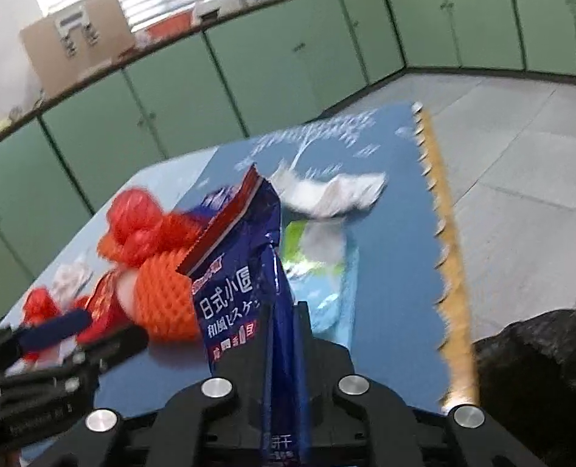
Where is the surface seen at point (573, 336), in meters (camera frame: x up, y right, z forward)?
(-0.127, 0.338, 0.335)

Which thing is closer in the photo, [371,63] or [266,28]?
[266,28]

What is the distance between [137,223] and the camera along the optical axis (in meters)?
0.327

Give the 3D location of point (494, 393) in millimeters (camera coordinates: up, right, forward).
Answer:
(-198, 250, 374)

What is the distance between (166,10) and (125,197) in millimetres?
2180

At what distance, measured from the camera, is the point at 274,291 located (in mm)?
126

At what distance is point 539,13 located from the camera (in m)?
1.401

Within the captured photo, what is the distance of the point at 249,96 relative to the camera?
1.855 metres

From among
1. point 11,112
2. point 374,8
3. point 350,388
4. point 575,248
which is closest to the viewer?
point 350,388

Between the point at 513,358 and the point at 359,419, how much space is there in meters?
0.398

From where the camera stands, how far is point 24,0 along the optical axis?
140.6 cm

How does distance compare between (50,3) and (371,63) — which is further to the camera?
(371,63)

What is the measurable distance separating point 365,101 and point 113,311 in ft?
7.209

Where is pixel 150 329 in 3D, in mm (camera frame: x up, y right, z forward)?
(-73, -102, 260)

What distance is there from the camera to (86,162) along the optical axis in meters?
1.501

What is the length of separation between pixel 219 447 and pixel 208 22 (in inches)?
75.57

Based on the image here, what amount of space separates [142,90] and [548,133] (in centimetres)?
180.5

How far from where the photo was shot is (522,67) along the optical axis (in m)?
1.713

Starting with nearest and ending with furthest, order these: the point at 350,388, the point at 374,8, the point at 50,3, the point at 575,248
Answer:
the point at 350,388, the point at 575,248, the point at 50,3, the point at 374,8

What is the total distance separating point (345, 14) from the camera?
6.643 ft

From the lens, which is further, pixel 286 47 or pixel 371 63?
pixel 371 63

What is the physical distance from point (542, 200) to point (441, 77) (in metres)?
1.548

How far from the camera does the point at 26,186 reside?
4.469 ft
